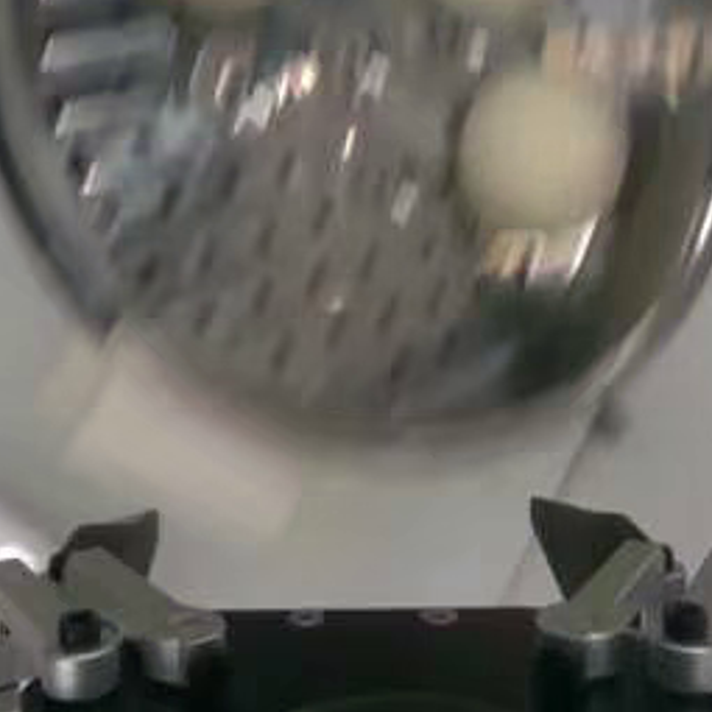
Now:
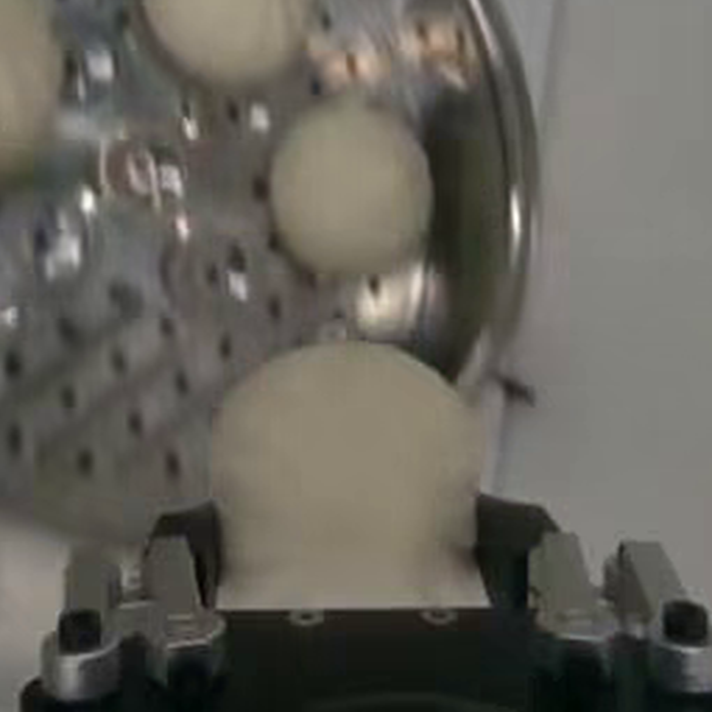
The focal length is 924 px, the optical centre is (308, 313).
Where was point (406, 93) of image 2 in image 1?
[623, 85]
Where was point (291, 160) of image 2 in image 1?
[492, 106]
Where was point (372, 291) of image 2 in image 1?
[527, 256]
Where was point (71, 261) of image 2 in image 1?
[258, 120]
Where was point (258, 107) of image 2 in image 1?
[480, 40]
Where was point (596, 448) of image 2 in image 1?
[668, 498]
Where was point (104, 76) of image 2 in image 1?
out of view
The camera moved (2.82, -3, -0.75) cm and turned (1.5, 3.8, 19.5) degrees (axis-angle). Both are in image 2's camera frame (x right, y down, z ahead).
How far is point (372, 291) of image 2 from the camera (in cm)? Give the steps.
Match in image 1: (527, 256)
Lens distortion: small
Without the rotation = (527, 256) rotated by (-1.5, -3.8, -19.5) degrees = (437, 222)
Parallax in y = 222 - 291 = -69 px
Pixels from centre = 222 - 313 = -91 px
Depth = (focal length · move down - pixels from centre · move ahead) / parallax = (924 · (-3) - (-91) · (-0.75)) / (-69) = (-2772 - 68.25) / (-69) = -2840.25 / (-69) = 41.2 cm
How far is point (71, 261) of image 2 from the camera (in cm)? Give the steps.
Match in image 1: (258, 120)
Lens distortion: small
Without the rotation = (258, 120) rotated by (-1.5, -3.8, -19.5) degrees = (140, 181)
Parallax in y = 181 - 261 = -80 px
Pixels from centre = 181 - 313 = -132 px
Depth = (focal length · move down - pixels from centre · move ahead) / parallax = (924 · (-3) - (-132) · (-0.75)) / (-80) = (-2772 - 99) / (-80) = -2871 / (-80) = 35.9 cm
